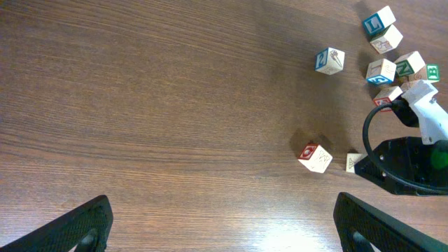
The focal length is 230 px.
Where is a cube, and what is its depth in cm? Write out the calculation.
Location: (329, 66)
Edge pixels: (327, 74), (332, 48)
Size in the image = √((332 - 327)² + (74 - 48)²) = 26 px
Actual size ≈ 4.0 cm
Distance = focal length × actual size / size in the image = 230 × 4.0 / 26 = 35.4 cm
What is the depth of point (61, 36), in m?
0.281
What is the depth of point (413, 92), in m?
0.282
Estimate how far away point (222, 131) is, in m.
0.325
